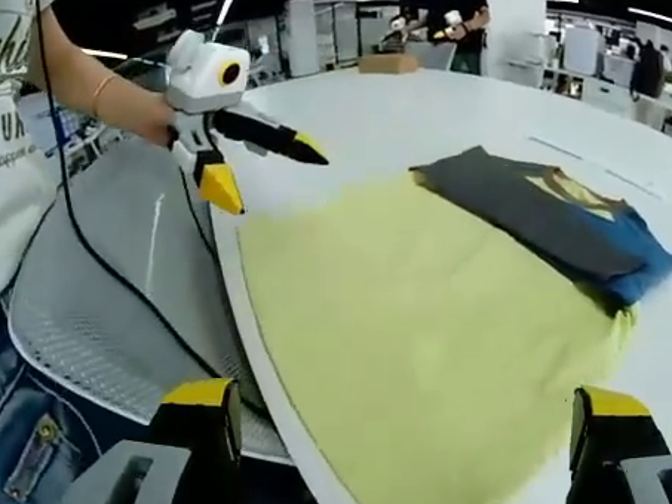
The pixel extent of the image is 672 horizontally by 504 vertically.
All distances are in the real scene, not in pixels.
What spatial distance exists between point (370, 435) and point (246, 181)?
0.421m

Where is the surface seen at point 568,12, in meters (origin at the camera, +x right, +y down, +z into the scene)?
(3.995, -4.529, 3.291)

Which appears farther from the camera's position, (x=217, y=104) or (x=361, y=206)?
(x=361, y=206)

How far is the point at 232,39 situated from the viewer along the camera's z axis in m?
4.583

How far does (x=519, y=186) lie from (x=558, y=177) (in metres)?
0.083

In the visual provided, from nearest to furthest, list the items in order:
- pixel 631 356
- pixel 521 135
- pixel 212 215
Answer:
pixel 631 356 → pixel 212 215 → pixel 521 135

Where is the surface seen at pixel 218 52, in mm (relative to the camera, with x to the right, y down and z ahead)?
(-118, -178, 233)

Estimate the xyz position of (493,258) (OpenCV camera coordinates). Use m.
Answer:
(0.141, 0.007, 0.257)

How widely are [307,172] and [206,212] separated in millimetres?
166

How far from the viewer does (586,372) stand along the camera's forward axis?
0.500 ft

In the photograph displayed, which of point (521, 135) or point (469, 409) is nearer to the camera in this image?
point (469, 409)

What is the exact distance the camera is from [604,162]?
1.279 ft

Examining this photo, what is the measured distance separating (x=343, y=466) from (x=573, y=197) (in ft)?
1.285

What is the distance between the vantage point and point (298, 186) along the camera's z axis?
1.437 feet

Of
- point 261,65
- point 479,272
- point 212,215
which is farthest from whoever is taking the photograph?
point 261,65

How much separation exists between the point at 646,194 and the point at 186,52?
62.9cm

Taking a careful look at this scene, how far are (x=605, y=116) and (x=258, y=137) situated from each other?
3.298 feet

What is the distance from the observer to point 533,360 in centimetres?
17.2

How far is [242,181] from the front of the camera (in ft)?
1.612

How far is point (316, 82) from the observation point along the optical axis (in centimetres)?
135.3

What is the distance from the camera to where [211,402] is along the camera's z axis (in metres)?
0.088

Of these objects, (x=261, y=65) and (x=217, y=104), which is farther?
(x=261, y=65)

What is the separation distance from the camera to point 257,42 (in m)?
4.757
